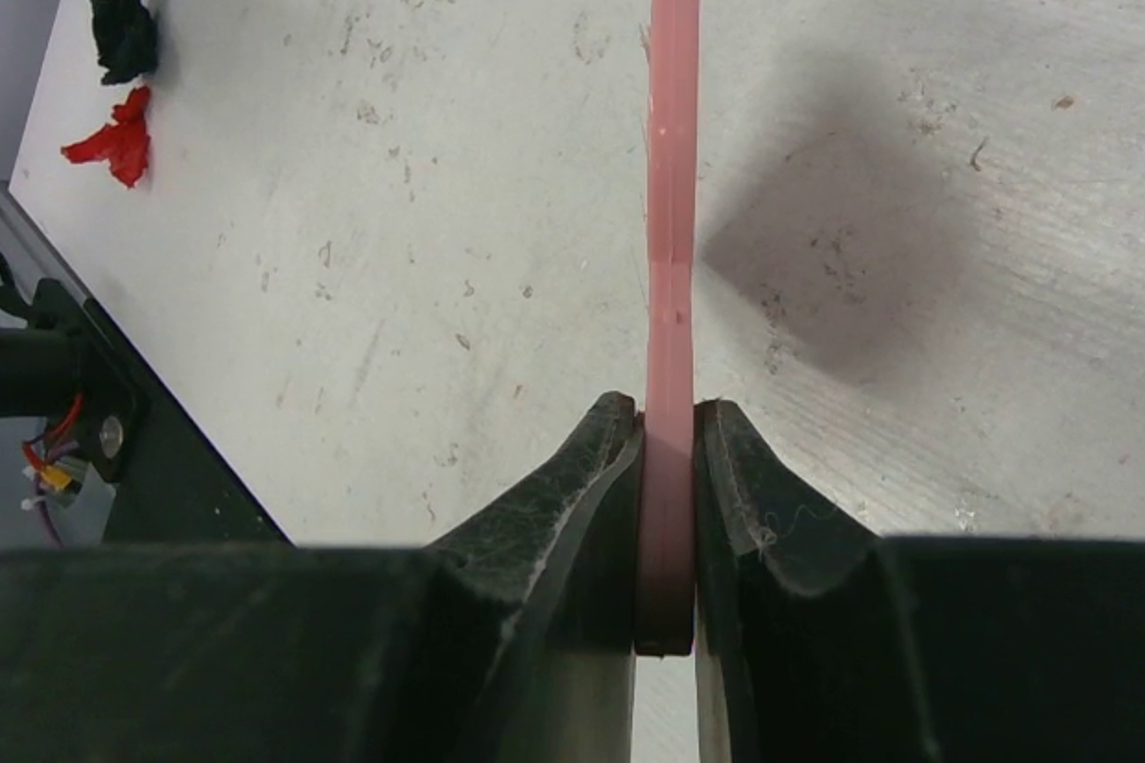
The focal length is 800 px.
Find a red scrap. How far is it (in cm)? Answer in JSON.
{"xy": [120, 144], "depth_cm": 55.4}
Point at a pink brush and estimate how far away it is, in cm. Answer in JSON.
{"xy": [662, 605], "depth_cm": 11.4}
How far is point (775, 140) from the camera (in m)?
0.29
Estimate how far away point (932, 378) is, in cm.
25.4
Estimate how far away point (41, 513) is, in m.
0.61
